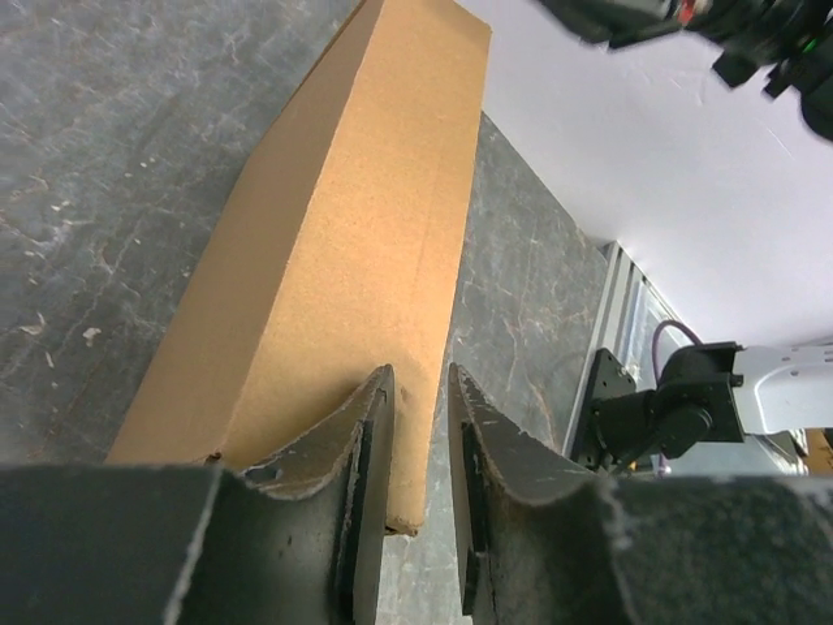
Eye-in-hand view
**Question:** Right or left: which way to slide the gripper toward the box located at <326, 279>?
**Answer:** Left

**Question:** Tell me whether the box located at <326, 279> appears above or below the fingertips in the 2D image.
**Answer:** Above

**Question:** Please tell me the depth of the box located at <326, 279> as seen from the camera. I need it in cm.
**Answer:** 15.8 centimeters

